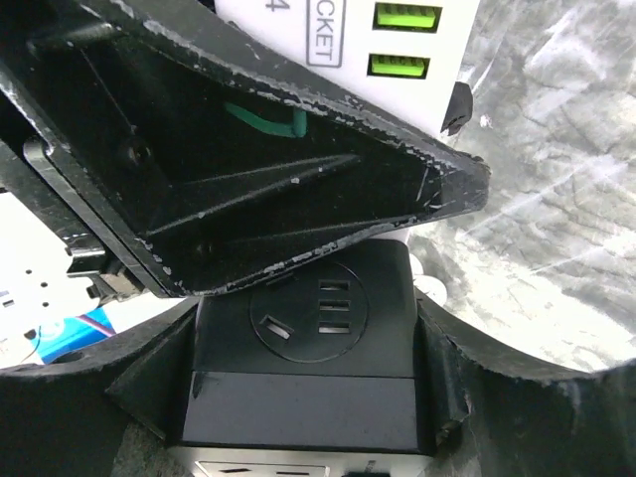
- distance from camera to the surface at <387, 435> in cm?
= 8.7
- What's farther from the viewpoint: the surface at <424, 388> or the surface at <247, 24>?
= surface at <424, 388>
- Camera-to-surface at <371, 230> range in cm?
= 9.8
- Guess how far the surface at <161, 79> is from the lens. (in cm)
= 7.4
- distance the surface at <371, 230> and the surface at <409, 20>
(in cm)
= 4.7
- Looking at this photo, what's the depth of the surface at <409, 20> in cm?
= 7.4
